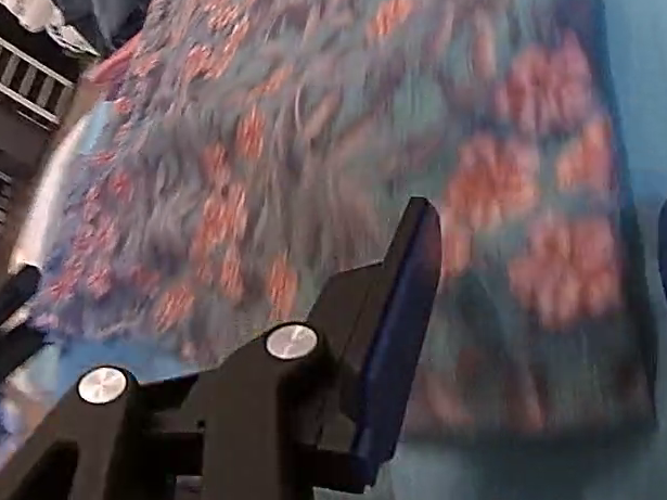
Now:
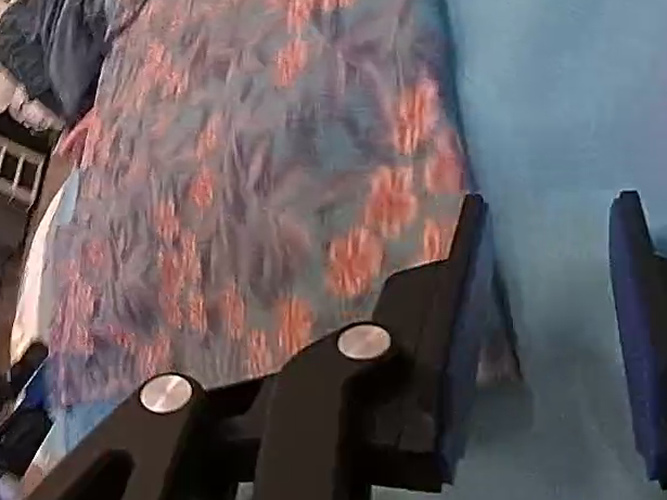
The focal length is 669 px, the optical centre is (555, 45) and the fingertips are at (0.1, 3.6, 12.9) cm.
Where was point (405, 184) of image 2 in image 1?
[519, 167]
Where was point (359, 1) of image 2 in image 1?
out of view
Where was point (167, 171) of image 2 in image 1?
[206, 111]
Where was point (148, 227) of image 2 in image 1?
[196, 169]
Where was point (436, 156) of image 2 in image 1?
[581, 144]
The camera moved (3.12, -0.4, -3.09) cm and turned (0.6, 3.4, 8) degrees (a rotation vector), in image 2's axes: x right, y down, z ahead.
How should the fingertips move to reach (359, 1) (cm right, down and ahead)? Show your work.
Same point in image 1: out of view, so can't triangulate
Estimated depth ≈ 21.2 cm
Right of the camera ≈ -6.4 cm
Down from the camera ≈ -1.4 cm
Offset = (right, down, depth) − fingertips = (-6.4, -1.4, 21.2) − (0.1, 3.6, 12.9) = (-6.5, -5.0, 8.3) cm
Between the fingers? no
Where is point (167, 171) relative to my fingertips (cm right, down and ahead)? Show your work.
Same point in image 1: (206, 111)
Lens distortion: too large to triangulate
Estimated depth ≈ 25.1 cm
Right of the camera ≈ -16.8 cm
Down from the camera ≈ 5.5 cm
Offset = (right, down, depth) − fingertips = (-16.8, 5.5, 25.1) − (0.1, 3.6, 12.9) = (-16.9, 1.9, 12.2) cm
Between the fingers? no
